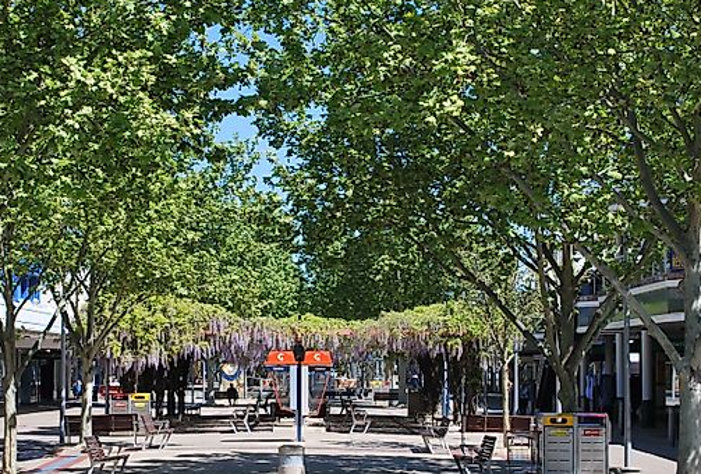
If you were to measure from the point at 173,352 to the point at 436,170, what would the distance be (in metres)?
22.9

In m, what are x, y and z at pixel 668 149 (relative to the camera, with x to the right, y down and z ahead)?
(4.42, -1.21, 20.65)

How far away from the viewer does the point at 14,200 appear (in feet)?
67.5

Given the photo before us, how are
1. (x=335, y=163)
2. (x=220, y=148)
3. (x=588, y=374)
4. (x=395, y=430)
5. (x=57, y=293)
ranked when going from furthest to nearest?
(x=588, y=374)
(x=395, y=430)
(x=57, y=293)
(x=335, y=163)
(x=220, y=148)

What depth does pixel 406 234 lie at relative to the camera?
2917 cm

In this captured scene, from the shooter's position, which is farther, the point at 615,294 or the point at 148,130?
the point at 615,294

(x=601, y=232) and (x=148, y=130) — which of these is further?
(x=601, y=232)

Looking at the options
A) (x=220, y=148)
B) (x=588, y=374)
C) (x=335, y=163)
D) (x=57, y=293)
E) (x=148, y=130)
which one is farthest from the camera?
(x=588, y=374)

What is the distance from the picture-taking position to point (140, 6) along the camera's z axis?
64.1 feet

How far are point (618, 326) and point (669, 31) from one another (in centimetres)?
3599

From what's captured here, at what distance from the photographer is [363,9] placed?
2018cm

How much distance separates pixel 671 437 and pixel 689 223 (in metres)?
19.3

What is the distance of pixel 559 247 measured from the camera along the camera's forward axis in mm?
25932

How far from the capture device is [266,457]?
106ft

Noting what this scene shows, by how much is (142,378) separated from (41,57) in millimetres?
37983

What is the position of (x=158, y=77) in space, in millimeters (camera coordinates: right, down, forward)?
(-2615, -2171, 19776)

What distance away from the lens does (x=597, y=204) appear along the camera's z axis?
2246cm

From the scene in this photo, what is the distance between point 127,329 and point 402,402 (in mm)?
33959

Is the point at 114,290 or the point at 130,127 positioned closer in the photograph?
the point at 130,127

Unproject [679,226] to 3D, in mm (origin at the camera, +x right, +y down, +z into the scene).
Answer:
(4712, -147, 21238)

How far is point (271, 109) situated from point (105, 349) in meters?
29.8

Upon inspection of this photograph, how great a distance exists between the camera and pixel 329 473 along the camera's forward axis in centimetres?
2802

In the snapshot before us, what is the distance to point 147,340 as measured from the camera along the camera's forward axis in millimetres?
45908
